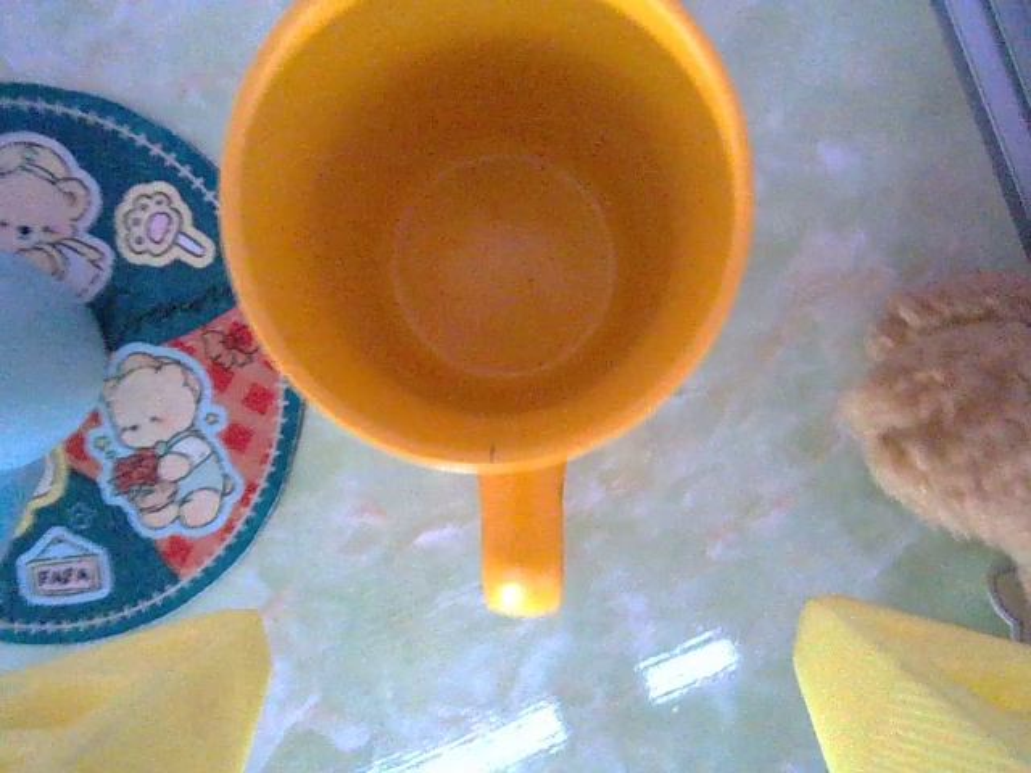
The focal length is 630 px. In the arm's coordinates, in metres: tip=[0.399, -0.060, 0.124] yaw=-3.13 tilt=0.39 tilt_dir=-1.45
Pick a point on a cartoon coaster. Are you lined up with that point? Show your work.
Cartoon coaster: at (163, 490)
Going straight down, the gripper lands at: (536, 582)
Offset right in the picture ≈ -0.124 m
Offset up in the picture ≈ 0.000 m
Picture right, in the arm's axes = (cos(yaw), sin(yaw)) = (cos(-3.13), sin(-3.13)) = (-1.000, -0.012)
Picture up, in the arm's axes = (-sin(yaw), cos(yaw)) = (0.012, -1.000)
Move = offset right × picture right + offset up × picture up = -0.124 × (-1.000, -0.012) + 0.000 × (0.012, -1.000) = (0.124, 0.001) m
New position = tip + move = (0.399, -0.060) + (0.124, 0.001) = (0.523, -0.059) m
Length of the move = √(0.124² + 0.001²) = 0.124 m
Lined up (within 0.02 m)? 0.124 ≥ 0.02, so no
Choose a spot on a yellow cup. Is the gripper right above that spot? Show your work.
Yellow cup: at (488, 197)
Going straight down, the gripper lands at: (536, 582)
Offset right in the picture ≈ -0.013 m
Offset up in the picture ≈ 0.088 m
Picture right, in the arm's axes = (cos(yaw), sin(yaw)) = (cos(-3.13), sin(-3.13)) = (-1.000, -0.012)
Picture up, in the arm's axes = (-sin(yaw), cos(yaw)) = (0.012, -1.000)
Move = offset right × picture right + offset up × picture up = -0.013 × (-1.000, -0.012) + 0.088 × (0.012, -1.000) = (0.014, -0.088) m
New position = tip + move = (0.399, -0.060) + (0.014, -0.088) = (0.413, -0.148) m
Length of the move = √(0.014² + (-0.088)²) = 0.089 m
Lined up (within 0.02 m)? 0.089 ≥ 0.02, so no
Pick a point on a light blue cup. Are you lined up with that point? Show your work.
Light blue cup: at (52, 345)
Going straight down, the gripper lands at: (536, 582)
Offset right in the picture ≈ -0.132 m
Offset up in the picture ≈ 0.048 m
Picture right, in the arm's axes = (cos(yaw), sin(yaw)) = (cos(-3.13), sin(-3.13)) = (-1.000, -0.012)
Picture up, in the arm's axes = (-sin(yaw), cos(yaw)) = (0.012, -1.000)
Move = offset right × picture right + offset up × picture up = -0.132 × (-1.000, -0.012) + 0.048 × (0.012, -1.000) = (0.133, -0.046) m
New position = tip + move = (0.399, -0.060) + (0.133, -0.046) = (0.532, -0.106) m
Length of the move = √(0.133² + (-0.046)²) = 0.141 m
Lined up (within 0.02 m)? 0.141 ≥ 0.02, so no
